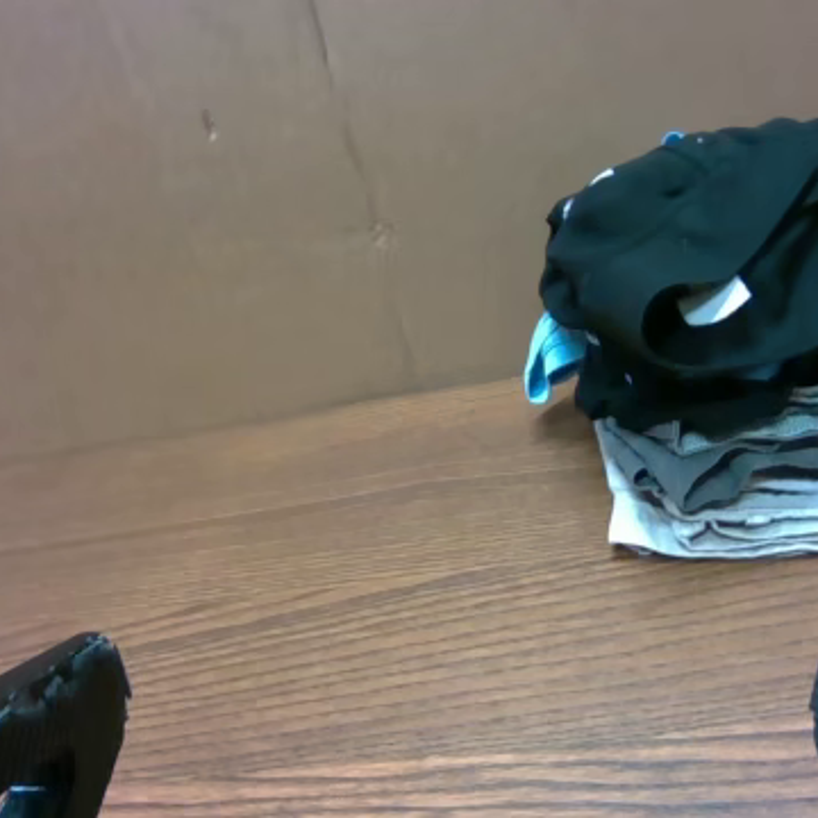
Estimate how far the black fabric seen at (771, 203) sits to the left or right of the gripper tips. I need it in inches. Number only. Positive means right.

5.7

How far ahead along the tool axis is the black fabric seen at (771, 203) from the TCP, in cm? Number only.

29.3

